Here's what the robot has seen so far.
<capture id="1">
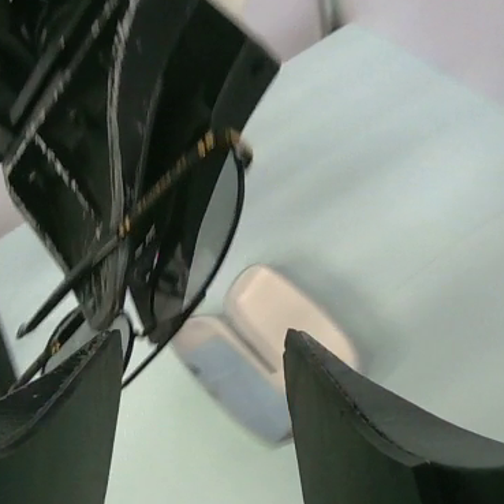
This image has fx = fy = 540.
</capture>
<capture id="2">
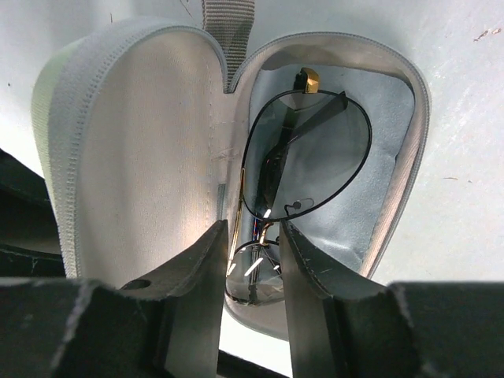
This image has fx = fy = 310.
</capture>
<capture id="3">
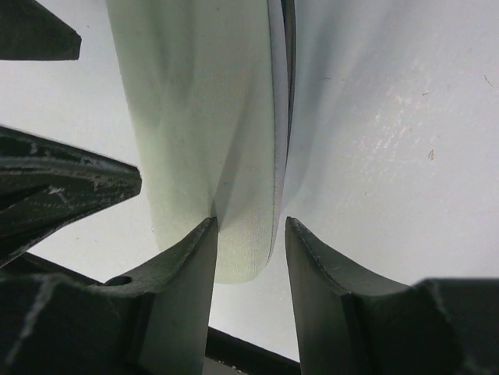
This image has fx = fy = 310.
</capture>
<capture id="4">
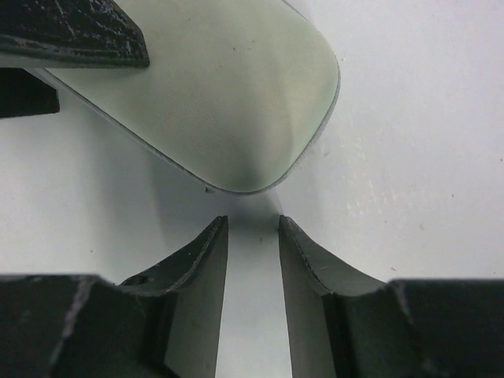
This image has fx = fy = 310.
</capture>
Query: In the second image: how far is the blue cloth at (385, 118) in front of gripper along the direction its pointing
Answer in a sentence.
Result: Only counting the approach direction, the blue cloth at (385, 118) is forward of the fingertip plane by 0.027m.
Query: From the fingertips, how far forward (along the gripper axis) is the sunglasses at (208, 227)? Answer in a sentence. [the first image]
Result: For the fingertips to be even with the sunglasses at (208, 227), the arm must advance 0.051m.
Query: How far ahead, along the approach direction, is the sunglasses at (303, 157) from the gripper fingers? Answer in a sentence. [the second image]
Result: Looking down the gripper's axis, the fingertips are behind the sunglasses at (303, 157) by 0.023m.
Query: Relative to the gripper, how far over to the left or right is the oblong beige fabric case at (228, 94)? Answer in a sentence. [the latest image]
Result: The sideways correction needed to align the end effector with the oblong beige fabric case at (228, 94) is 0.007m to the left.
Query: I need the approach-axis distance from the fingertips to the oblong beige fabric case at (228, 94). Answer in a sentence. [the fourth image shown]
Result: The gripper's remaining advance to be level with the oblong beige fabric case at (228, 94) is 0.017m.
